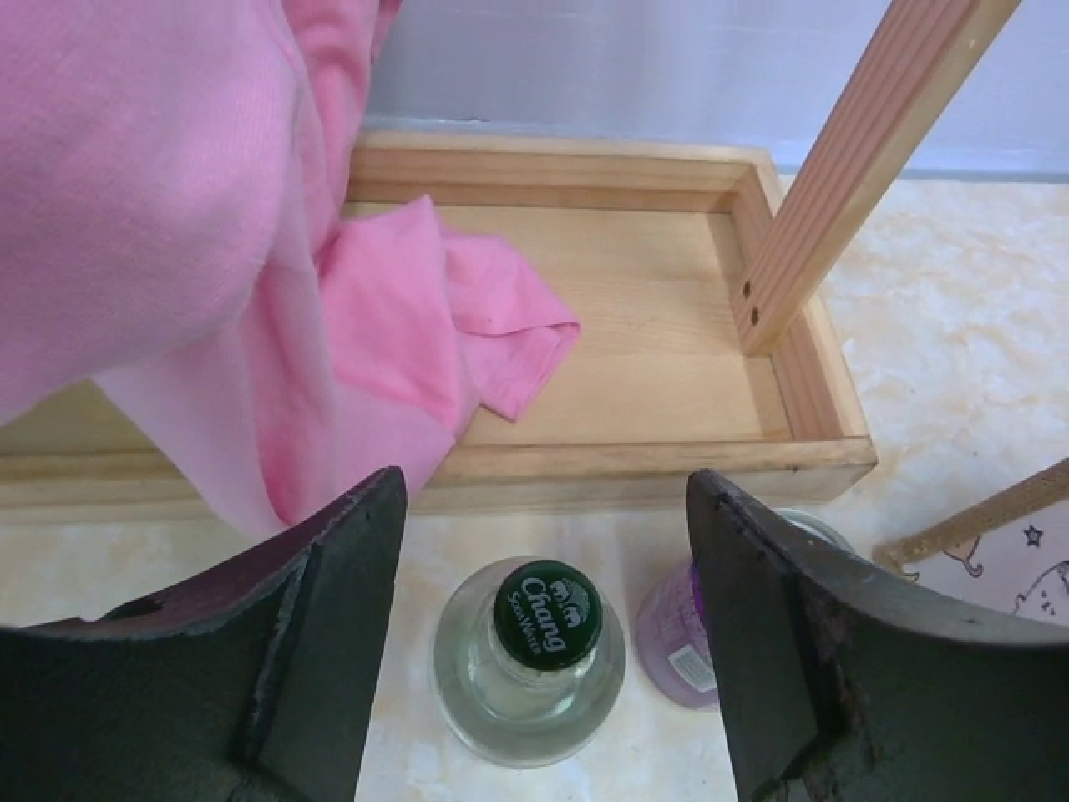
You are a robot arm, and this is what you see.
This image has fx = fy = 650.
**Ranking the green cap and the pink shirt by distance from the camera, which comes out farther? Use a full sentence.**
Of the green cap and the pink shirt, the more distant from the viewpoint is the green cap.

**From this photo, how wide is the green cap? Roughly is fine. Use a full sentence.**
The green cap is approximately 26 millimeters in width.

